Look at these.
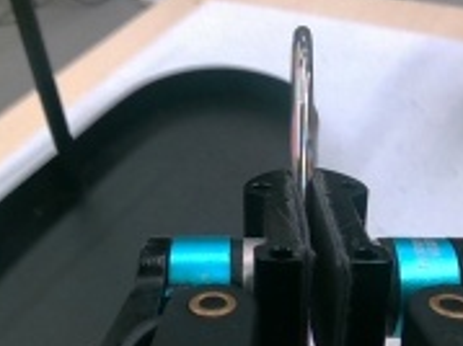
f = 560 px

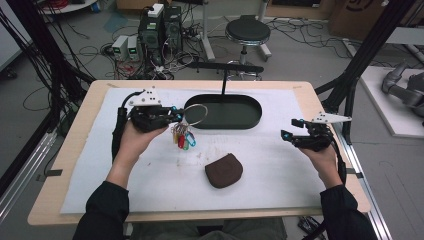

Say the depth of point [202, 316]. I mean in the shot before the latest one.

7.1 cm

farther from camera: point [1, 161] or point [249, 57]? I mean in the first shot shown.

point [249, 57]

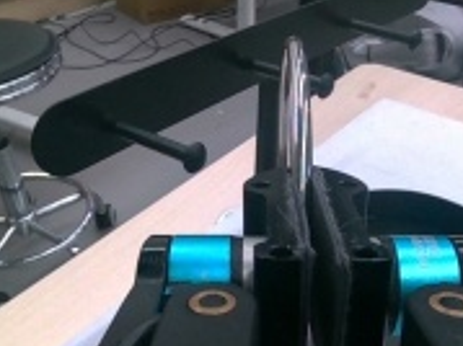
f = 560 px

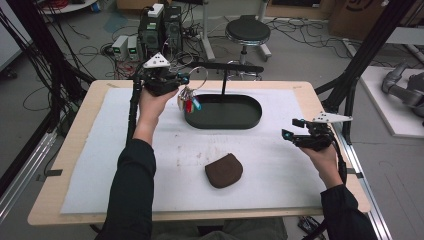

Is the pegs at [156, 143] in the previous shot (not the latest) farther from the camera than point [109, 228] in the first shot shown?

no

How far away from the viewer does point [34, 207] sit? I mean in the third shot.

128.1 cm

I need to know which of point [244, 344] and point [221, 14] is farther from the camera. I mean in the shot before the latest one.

point [221, 14]

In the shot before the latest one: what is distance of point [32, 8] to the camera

249.3 cm

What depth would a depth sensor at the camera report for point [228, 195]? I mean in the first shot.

37.9 cm

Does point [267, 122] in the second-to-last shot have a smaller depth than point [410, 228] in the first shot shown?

yes

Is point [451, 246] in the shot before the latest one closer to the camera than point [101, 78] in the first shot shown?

yes

